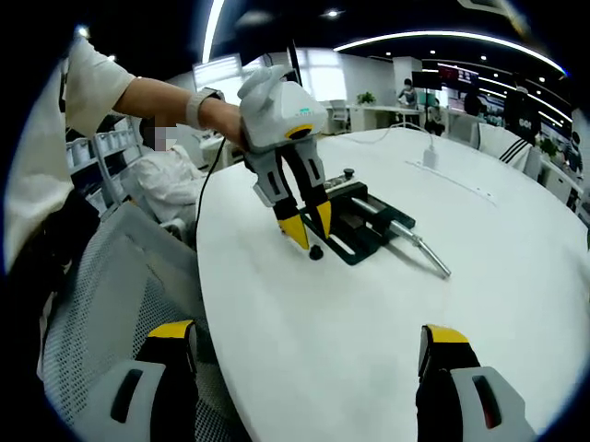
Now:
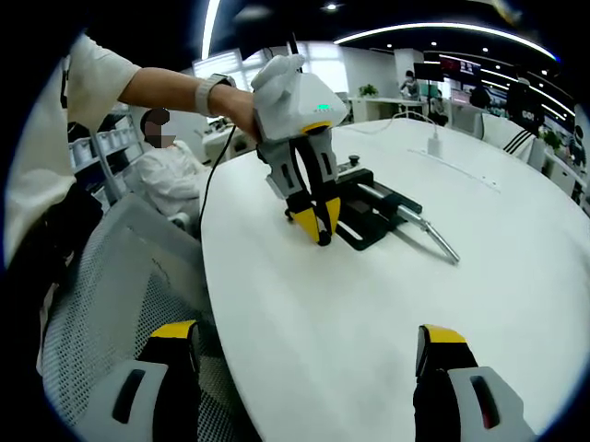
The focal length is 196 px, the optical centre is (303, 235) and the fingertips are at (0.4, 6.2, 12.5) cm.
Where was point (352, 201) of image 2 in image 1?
[345, 215]
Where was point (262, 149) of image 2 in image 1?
[249, 158]
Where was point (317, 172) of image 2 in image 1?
[306, 179]
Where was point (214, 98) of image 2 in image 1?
[204, 110]
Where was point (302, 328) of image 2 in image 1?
[295, 337]
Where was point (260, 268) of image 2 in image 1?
[253, 278]
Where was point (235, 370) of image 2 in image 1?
[229, 374]
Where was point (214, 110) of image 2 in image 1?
[203, 122]
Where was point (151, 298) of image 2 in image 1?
[148, 305]
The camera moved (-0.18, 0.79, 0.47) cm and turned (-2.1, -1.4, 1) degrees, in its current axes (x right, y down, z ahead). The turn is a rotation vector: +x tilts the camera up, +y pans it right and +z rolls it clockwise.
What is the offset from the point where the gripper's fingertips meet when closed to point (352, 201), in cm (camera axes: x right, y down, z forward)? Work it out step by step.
Same point in image 1: (345, 215)
Lens distortion: small
With the camera's turn undone = (345, 215) rotated by (2.1, 1.4, -1) degrees = (350, 207)
Parallax in y = 207 - 201 = 6 px, too small to triangulate
Depth by eye ~ 26.3 cm
Right of the camera ~ 6.8 cm
Down from the camera ~ -4.8 cm
From the fingertips = (right, down, depth) - fingertips = (6.8, -4.8, 26.3) - (0.4, 6.2, 12.5) = (6.4, -11.0, 13.8) cm
Would closing now pinch that exact spot? no
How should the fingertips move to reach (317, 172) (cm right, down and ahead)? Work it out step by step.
Same point in image 1: (306, 179)
Lens distortion: small
With the camera's turn undone = (306, 179) rotated by (2.1, 1.4, -1) degrees = (310, 171)
Parallax in x = 310 - 317 = -7 px, too small to triangulate
Depth by eye ~ 21.8 cm
Right of the camera ~ 1.6 cm
Down from the camera ~ -7.3 cm
From the fingertips = (right, down, depth) - fingertips = (1.6, -7.3, 21.8) - (0.4, 6.2, 12.5) = (1.2, -13.5, 9.3) cm
Would closing now pinch that exact spot? no
